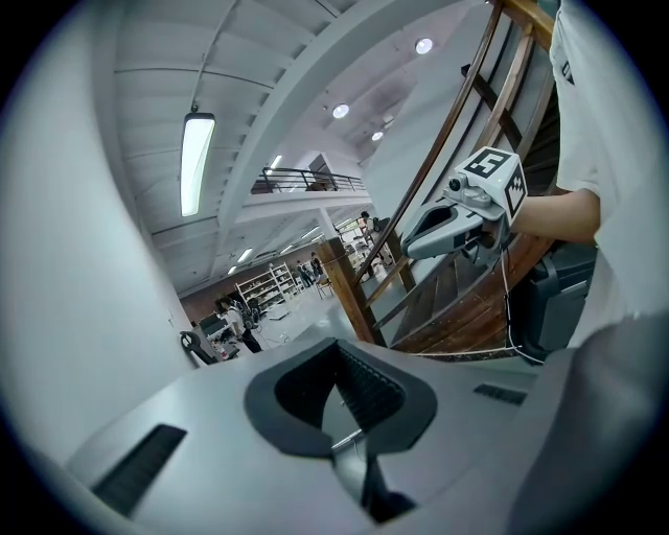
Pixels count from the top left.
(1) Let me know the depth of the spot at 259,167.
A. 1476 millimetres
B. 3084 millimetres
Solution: A
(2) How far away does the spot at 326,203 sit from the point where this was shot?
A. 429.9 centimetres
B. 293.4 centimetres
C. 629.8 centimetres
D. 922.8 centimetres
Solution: A
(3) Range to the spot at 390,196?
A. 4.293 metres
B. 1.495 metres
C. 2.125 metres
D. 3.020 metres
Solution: C
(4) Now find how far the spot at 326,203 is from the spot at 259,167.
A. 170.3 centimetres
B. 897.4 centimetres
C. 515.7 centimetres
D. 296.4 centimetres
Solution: D
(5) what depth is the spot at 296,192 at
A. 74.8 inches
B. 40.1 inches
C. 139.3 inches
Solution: C
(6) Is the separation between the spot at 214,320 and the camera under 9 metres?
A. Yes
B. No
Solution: A
